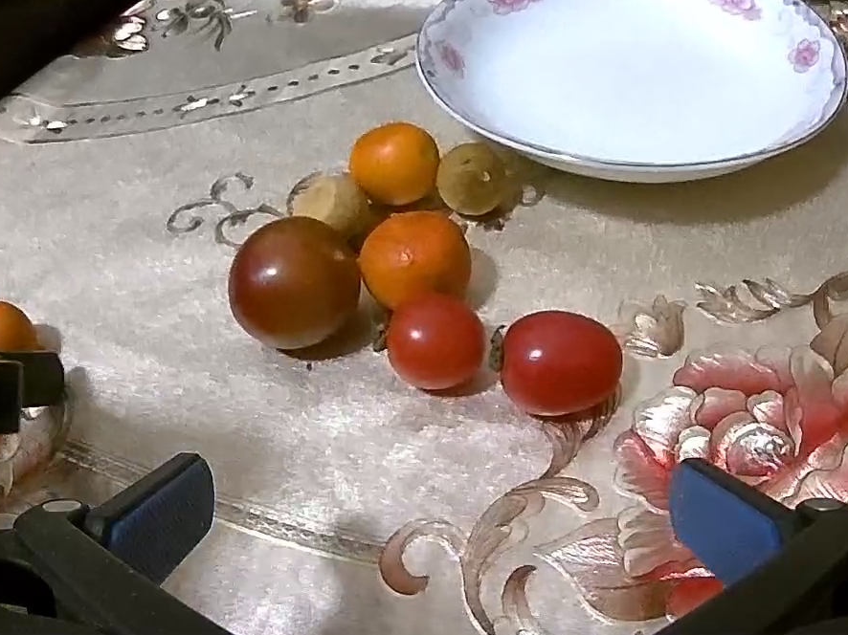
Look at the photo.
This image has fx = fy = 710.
The white floral plate at pixel (603, 63) is the target. Which way does the orange fruit at pixel (417, 252) have to move in the image to reach it, right or left?
right
To reach the small red tomato at pixel (561, 361), which way would the orange fruit at pixel (417, 252) need to slide across the image, right or left?
right
The white floral plate at pixel (603, 63) doesn't move, so does the small red tomato at pixel (561, 361) have to travel farther from the camera or closer to the camera to get to it?
farther
